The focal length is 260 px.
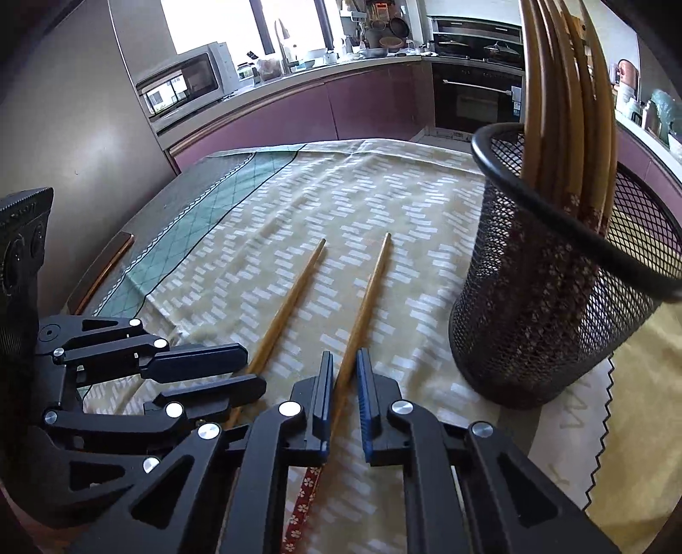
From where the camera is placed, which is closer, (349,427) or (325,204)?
(349,427)

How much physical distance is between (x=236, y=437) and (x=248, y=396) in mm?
48

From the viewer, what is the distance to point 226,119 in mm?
589

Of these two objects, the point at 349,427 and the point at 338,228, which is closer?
the point at 349,427

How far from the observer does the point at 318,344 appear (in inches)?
5.50

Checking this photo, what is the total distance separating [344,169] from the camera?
0.826 feet

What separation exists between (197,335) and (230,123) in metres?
0.743

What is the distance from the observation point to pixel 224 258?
202 millimetres

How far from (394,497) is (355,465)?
0.078 ft

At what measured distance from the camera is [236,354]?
0.423ft

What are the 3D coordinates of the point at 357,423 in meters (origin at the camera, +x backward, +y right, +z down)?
(-0.110, 0.007, 0.059)

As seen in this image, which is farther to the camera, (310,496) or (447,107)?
(447,107)

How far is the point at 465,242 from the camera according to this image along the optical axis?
0.164 m

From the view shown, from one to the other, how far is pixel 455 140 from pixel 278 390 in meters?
2.459

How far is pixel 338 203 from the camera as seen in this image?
0.215 m

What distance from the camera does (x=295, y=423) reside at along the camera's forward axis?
7.4cm

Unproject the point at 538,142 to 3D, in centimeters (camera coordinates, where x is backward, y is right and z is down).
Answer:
(-6.6, 7.5, -5.8)
